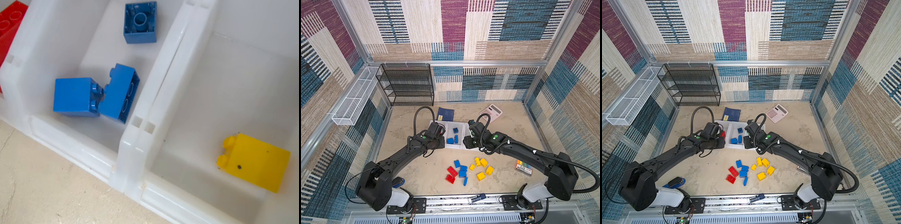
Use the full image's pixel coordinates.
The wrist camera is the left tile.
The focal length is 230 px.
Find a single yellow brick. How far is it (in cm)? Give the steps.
Position in the image: (253, 162)
Edge pixels: (245, 181), (260, 141)
Size in the image = √((260 - 245)² + (181 - 141)²) = 43 px
Actual size ≈ 3.1 cm
Distance from the camera = focal length × actual size / size in the image = 230 × 3.1 / 43 = 16.6 cm
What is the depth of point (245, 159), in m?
0.18
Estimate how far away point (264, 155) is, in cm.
17.7
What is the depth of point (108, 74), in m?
0.25
